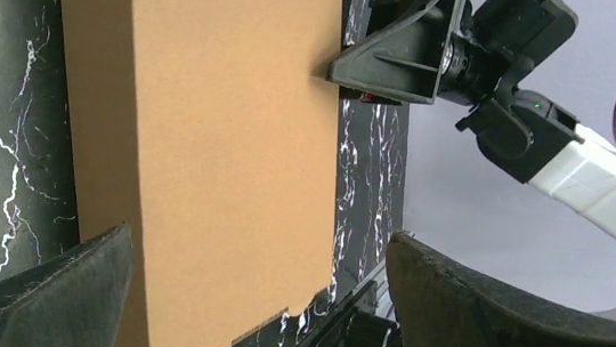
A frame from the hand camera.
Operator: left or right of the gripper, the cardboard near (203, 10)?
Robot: left
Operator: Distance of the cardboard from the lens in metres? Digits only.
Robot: 0.225
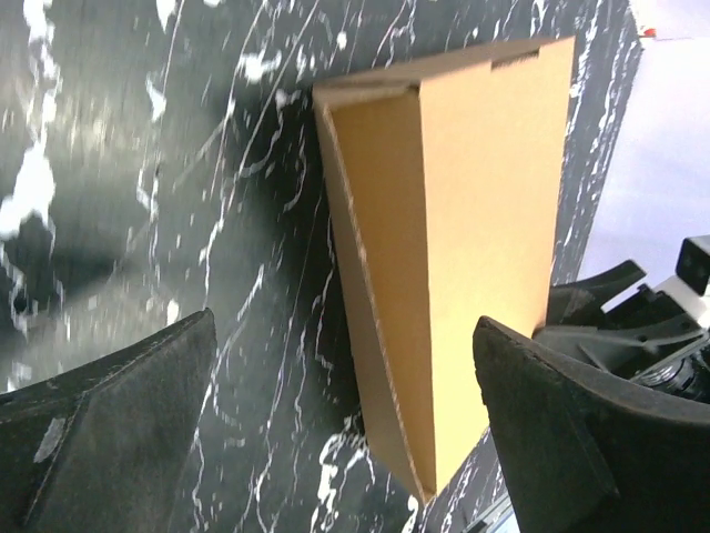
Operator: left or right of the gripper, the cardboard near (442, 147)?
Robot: right
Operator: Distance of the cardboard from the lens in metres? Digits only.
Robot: 0.189
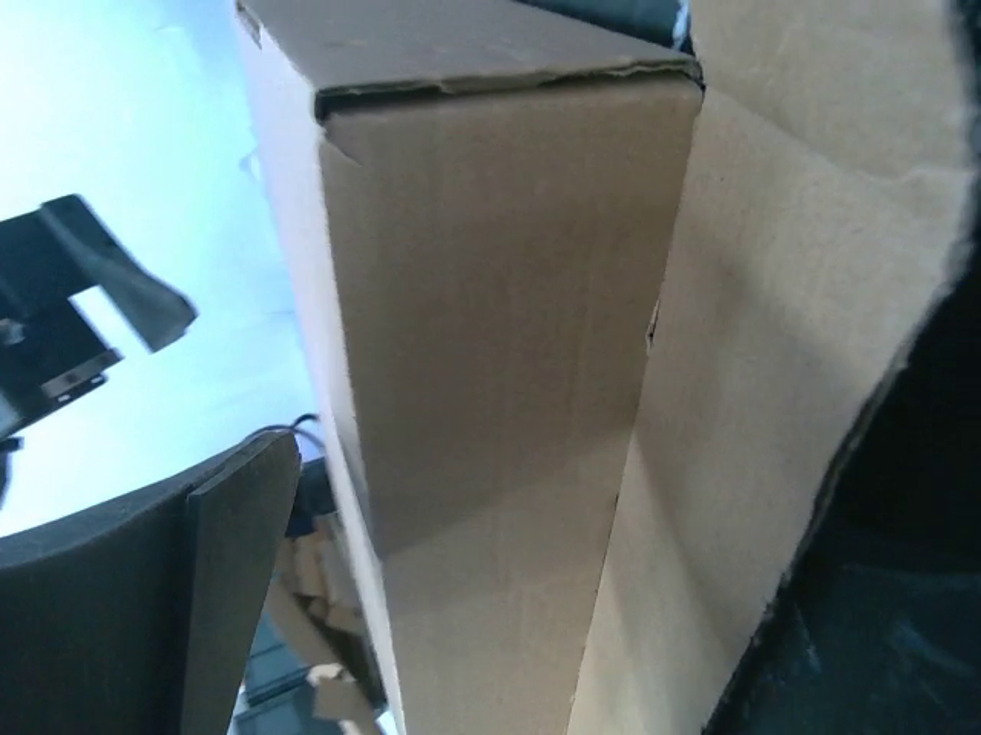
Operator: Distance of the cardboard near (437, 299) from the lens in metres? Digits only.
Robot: 0.082
